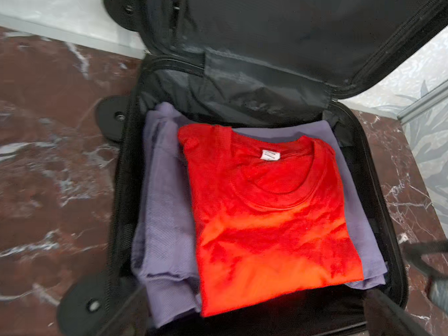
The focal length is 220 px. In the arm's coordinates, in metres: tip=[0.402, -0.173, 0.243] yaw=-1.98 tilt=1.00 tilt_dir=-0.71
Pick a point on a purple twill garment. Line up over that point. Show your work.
Purple twill garment: at (163, 244)
Spot straight below the gripper: (188, 301)
Gap right in the picture ~ -0.033 m
Gap up in the picture ~ 0.046 m
Picture right, in the arm's axes = (cos(yaw), sin(yaw)) = (cos(-1.98), sin(-1.98)) = (-0.398, -0.917)
Picture up, in the arm's axes = (-sin(yaw), cos(yaw)) = (0.917, -0.398)
Move = gap right * picture right + gap up * picture up = -0.033 * (-0.398, -0.917) + 0.046 * (0.917, -0.398) = (0.055, 0.012) m
Goal = tip + move = (0.402, -0.173) + (0.055, 0.012) = (0.457, -0.161) m
Length of the move = sqrt(0.055**2 + 0.012**2) = 0.056 m
Lined up already (within 0.02 m)? 0.056 >= 0.02, so no
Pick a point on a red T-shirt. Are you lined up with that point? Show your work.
Red T-shirt: at (273, 244)
Spot straight below the gripper: (188, 301)
Gap right in the picture ~ 0.094 m
Gap up in the picture ~ 0.057 m
Picture right, in the arm's axes = (cos(yaw), sin(yaw)) = (cos(-1.98), sin(-1.98)) = (-0.398, -0.917)
Picture up, in the arm's axes = (-sin(yaw), cos(yaw)) = (0.917, -0.398)
Move = gap right * picture right + gap up * picture up = 0.094 * (-0.398, -0.917) + 0.057 * (0.917, -0.398) = (0.015, -0.109) m
Goal = tip + move = (0.402, -0.173) + (0.015, -0.109) = (0.417, -0.282) m
Length of the move = sqrt(0.015**2 + (-0.109)**2) = 0.110 m
Lined up (within 0.02 m)? 0.110 >= 0.02, so no
